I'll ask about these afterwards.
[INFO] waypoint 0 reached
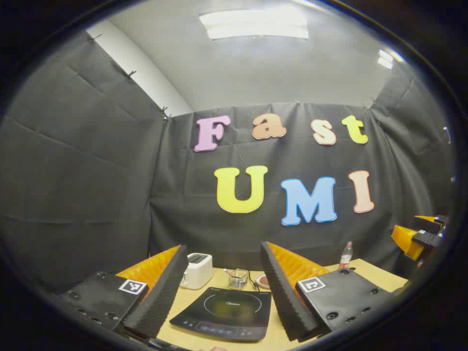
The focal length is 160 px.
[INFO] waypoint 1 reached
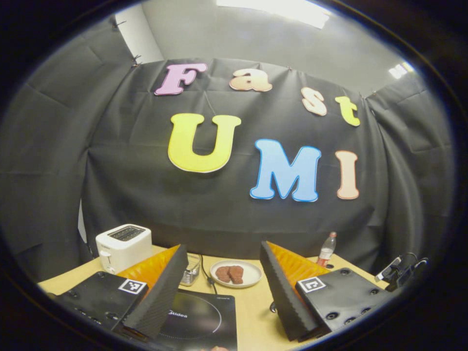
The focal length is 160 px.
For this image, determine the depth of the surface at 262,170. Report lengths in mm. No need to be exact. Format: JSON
{"answer_mm": 709}

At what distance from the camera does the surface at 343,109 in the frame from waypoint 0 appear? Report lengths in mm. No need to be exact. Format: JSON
{"answer_mm": 1125}

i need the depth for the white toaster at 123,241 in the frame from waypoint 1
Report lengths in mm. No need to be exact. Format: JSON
{"answer_mm": 347}

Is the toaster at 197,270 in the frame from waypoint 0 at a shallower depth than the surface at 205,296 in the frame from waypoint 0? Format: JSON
{"answer": false}

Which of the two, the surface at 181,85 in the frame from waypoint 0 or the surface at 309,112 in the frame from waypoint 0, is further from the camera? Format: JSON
{"answer": "surface at 181,85 in the frame from waypoint 0"}

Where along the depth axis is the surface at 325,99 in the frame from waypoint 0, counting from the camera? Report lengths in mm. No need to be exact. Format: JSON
{"answer_mm": 2390}

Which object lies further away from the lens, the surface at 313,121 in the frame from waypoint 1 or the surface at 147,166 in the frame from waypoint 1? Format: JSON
{"answer": "surface at 313,121 in the frame from waypoint 1"}

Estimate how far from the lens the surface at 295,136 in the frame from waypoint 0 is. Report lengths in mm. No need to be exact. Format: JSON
{"answer_mm": 1076}

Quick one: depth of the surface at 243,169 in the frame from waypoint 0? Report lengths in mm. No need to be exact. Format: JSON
{"answer_mm": 1048}

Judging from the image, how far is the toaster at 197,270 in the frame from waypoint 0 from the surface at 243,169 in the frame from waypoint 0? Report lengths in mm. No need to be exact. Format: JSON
{"answer_mm": 749}

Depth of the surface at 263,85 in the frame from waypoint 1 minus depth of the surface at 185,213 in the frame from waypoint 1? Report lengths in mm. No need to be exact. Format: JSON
{"answer_mm": 171}

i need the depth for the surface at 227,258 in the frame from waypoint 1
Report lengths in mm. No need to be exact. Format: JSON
{"answer_mm": 647}

